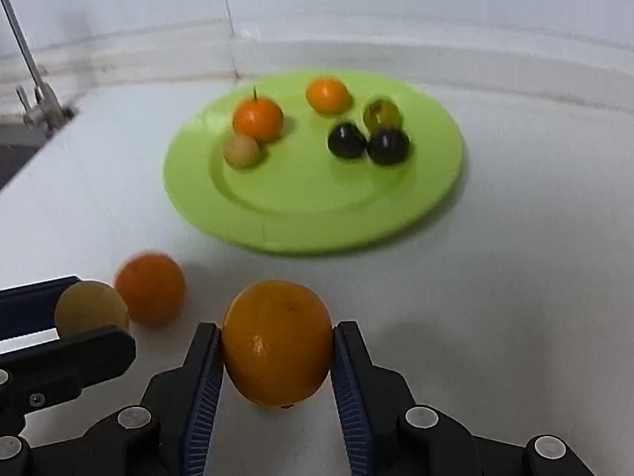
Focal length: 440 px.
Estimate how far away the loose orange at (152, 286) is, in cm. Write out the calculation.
True size ≈ 4.1 cm
Endpoints: (135, 255), (171, 322)
Size in the image = √((171 - 135)² + (322 - 255)²) = 76 px
Depth = focal length × true size / size in the image = 440 × 4.1 / 76 = 23.7 cm
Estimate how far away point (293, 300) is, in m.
0.11
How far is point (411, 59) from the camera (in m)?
0.38
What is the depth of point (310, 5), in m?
0.39
